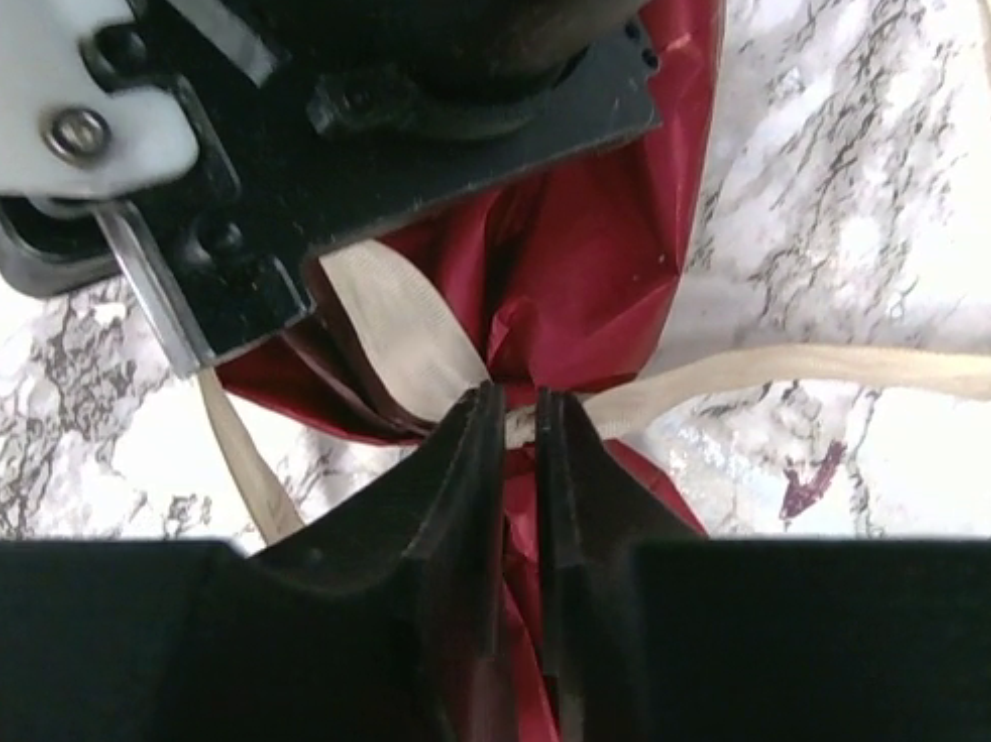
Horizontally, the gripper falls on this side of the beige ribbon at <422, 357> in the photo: right
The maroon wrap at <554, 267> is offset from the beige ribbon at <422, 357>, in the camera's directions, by 1in right, 1in up and 0in forward.
